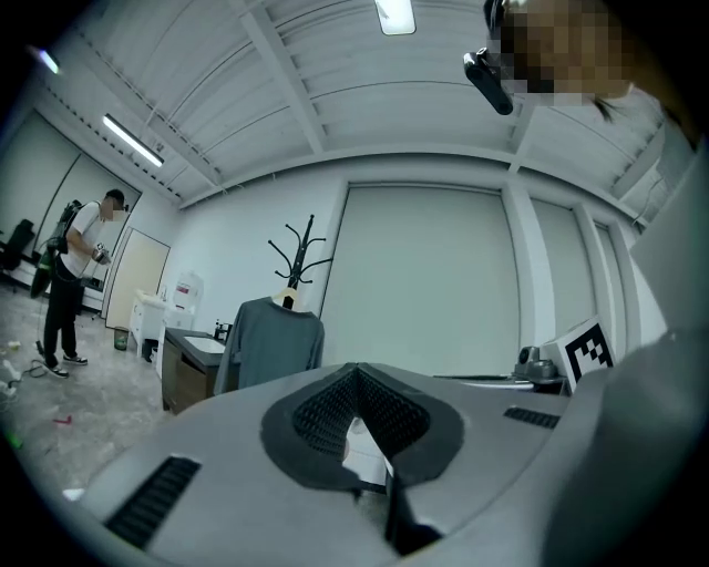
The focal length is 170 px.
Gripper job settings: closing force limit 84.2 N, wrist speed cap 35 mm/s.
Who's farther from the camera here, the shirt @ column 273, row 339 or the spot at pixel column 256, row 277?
spot at pixel column 256, row 277
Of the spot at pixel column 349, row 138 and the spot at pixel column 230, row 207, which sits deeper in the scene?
spot at pixel column 230, row 207
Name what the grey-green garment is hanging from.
A pale hanger on the coat rack
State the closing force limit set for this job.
The closing force limit is 84.2 N.
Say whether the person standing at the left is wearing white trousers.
No, they are dark.
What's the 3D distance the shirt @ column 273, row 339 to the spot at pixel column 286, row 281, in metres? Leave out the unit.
0.66
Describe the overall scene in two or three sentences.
A wide fisheye view shows a bright room with white walls, a beamed ceiling and large covered windows, seen from behind a gripper with dark textured fingers. A dark coat rack with a garment hanging on it stands near a desk, and a person wearing a backpack stands at the left. Part of another person, with the face pixelated, is visible at the upper right.
